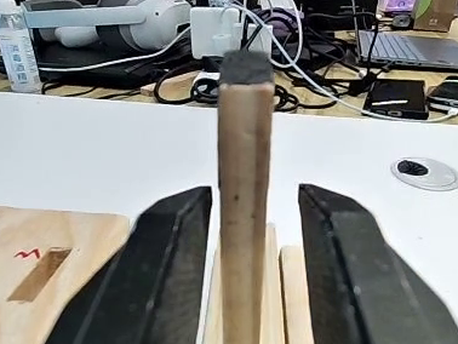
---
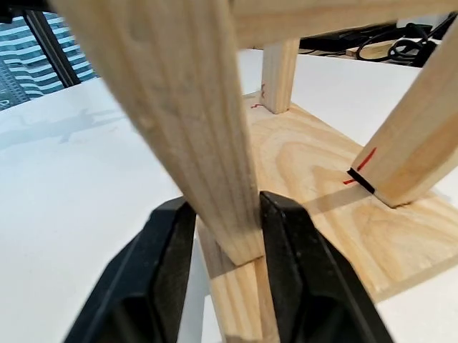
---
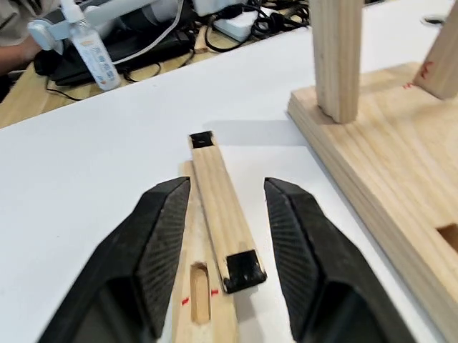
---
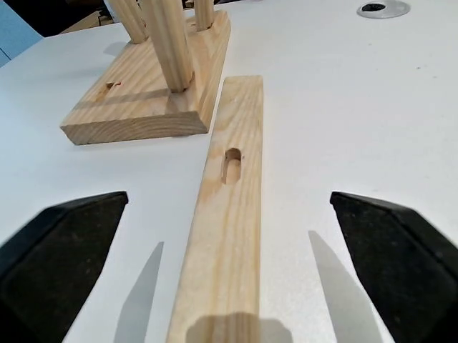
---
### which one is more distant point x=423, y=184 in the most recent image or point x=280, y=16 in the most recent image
Point x=280, y=16 in the most recent image

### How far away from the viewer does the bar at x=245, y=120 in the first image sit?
0.079 m

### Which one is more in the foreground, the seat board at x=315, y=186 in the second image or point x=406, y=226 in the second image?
Point x=406, y=226 in the second image

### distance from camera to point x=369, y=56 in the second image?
0.408 m

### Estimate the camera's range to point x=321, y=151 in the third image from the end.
0.178 m

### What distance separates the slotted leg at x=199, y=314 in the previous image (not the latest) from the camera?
0.120 m

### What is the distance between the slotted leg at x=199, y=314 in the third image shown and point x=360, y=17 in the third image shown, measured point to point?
0.201 m

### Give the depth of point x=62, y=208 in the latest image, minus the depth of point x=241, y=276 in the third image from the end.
-0.047 m

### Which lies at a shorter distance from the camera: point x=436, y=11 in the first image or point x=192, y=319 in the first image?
Point x=192, y=319 in the first image

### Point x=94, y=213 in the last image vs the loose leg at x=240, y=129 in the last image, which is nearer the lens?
Point x=94, y=213 in the last image

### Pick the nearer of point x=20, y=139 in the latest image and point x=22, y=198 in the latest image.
Point x=22, y=198 in the latest image

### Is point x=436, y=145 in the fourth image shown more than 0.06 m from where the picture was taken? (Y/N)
Y

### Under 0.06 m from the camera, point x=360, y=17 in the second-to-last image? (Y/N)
N

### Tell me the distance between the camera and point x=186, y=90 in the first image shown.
0.552 m

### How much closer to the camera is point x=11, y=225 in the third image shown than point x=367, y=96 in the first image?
0.313 m

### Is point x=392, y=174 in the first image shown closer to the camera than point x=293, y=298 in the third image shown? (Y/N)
N

